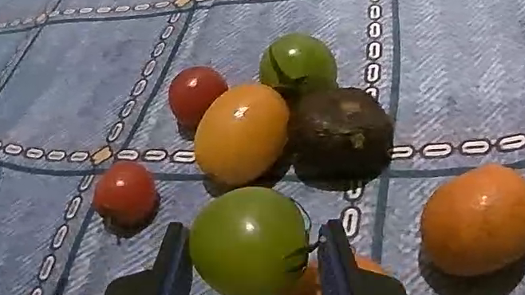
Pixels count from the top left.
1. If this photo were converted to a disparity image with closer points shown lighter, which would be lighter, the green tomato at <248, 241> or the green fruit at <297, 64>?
the green tomato
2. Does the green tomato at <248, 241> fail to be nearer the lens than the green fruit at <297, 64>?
no
